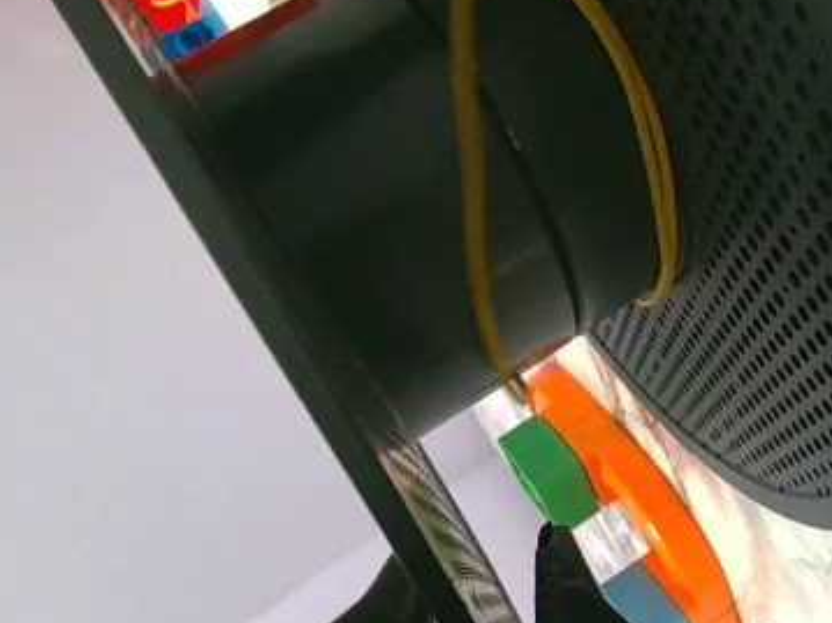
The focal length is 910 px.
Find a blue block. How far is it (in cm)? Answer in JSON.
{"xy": [645, 596], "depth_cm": 34.0}
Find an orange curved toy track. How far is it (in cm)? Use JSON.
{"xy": [624, 478], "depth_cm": 32.1}
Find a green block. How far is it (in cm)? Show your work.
Position in the image: (552, 478)
Endpoints: (520, 424), (580, 520)
Size in pixels = sqrt((580 - 520)^2 + (520 - 424)^2) = 113 px
Real size ≈ 4.3 cm
Depth = focal length * real size / size in pixels = 910 * 4.3 / 113 = 34.6 cm
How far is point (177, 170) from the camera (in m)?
0.081
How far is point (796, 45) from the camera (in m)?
0.107
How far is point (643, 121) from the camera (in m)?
0.147
